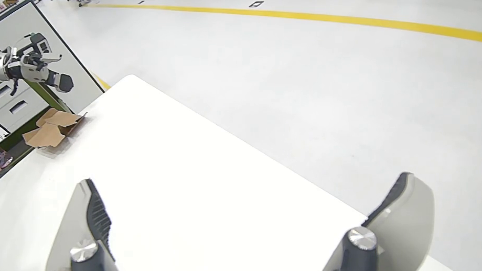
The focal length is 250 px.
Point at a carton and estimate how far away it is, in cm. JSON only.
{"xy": [56, 125], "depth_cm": 66.3}
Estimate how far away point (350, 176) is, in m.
1.005
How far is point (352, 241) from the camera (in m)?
0.073
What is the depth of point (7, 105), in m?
1.352
